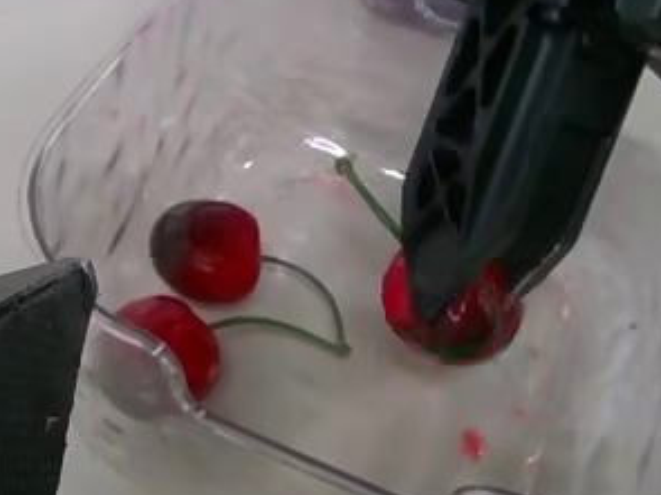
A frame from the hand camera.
- depth to the spot at <552, 99>: 169 mm
- the spot at <568, 207> vs the spot at <626, 314> farther: The spot at <626, 314>
- the spot at <294, 77> observed depth: 310 mm
- Euclidean distance the spot at <368, 406> to the spot at <462, 435>: 26 mm
- the spot at <462, 435> depth: 232 mm
- dist the spot at <294, 77> to the spot at <626, 314>: 136 mm
- range to the spot at <368, 406>: 232 mm
